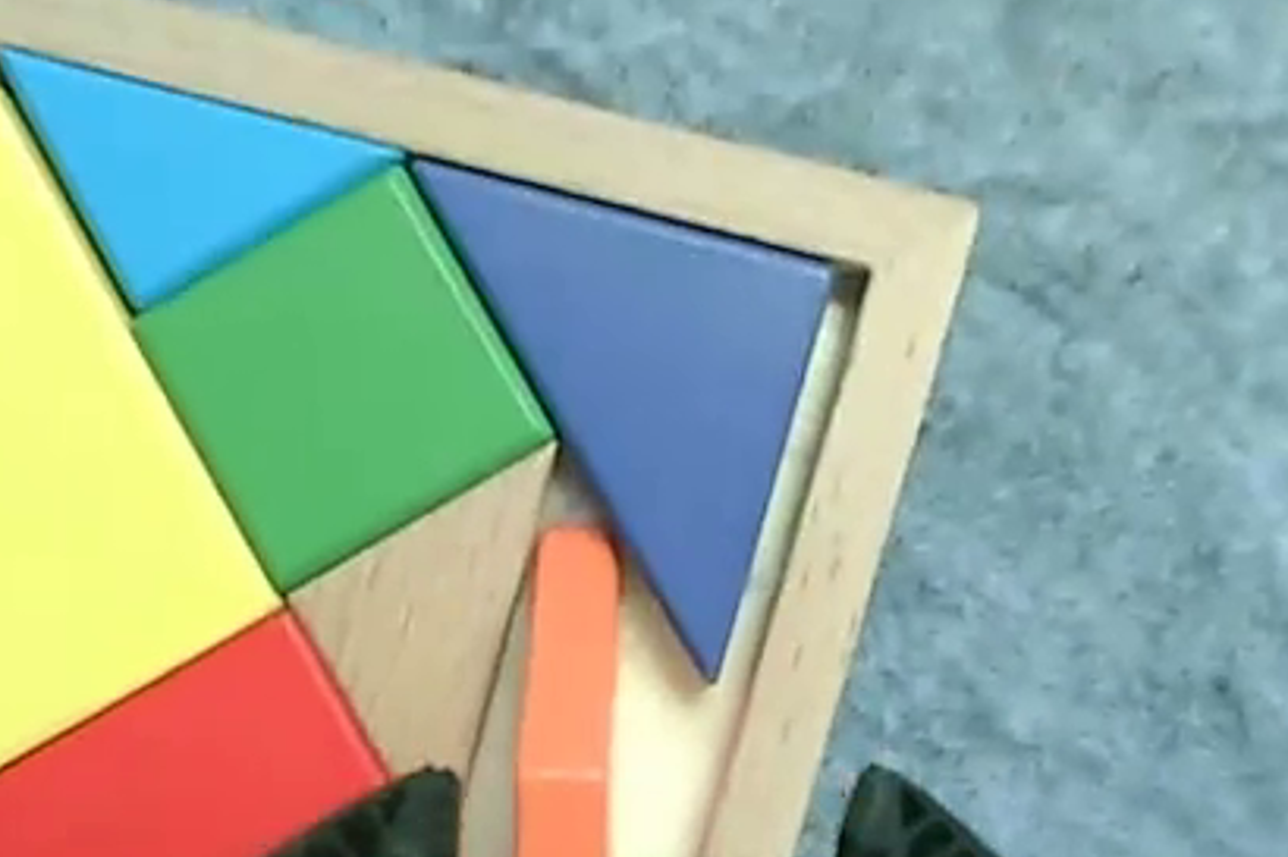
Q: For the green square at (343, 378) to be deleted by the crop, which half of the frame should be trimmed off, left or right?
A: left
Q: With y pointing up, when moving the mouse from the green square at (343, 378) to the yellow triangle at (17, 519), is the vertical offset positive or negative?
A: negative
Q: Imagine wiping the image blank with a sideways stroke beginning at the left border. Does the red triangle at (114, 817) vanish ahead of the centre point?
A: yes
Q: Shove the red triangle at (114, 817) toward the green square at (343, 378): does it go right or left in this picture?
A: right
